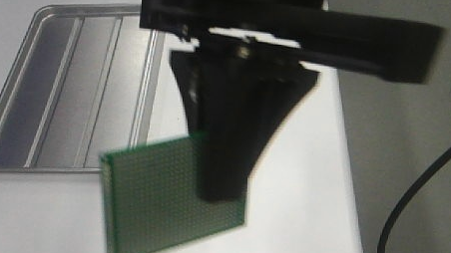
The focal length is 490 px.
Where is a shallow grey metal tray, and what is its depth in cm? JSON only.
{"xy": [77, 95], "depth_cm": 48.7}
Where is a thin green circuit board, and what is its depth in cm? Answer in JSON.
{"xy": [155, 211], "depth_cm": 23.2}
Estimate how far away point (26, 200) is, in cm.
41.9
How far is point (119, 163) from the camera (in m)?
0.211
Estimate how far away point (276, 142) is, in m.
0.431
